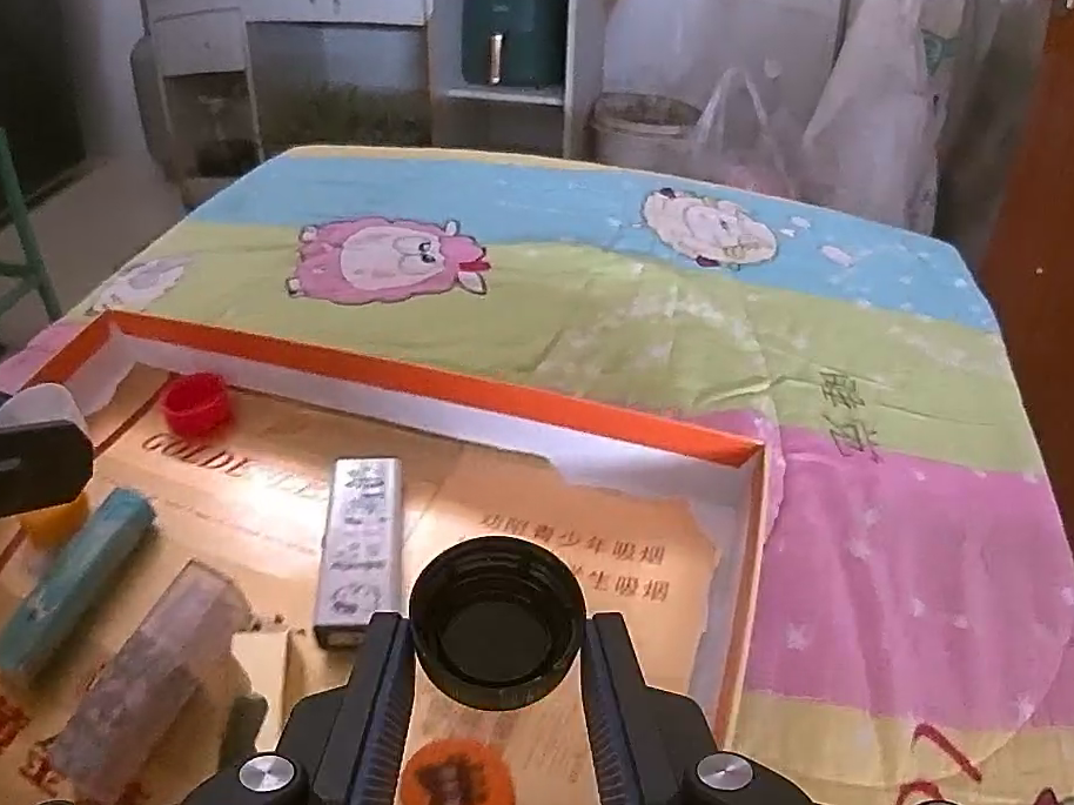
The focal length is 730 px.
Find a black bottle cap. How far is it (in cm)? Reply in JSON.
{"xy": [499, 615], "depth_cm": 12.6}
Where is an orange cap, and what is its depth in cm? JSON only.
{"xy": [454, 790], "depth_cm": 17.0}
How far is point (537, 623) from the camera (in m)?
0.125
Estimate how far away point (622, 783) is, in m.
0.079
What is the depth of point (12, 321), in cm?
158.0
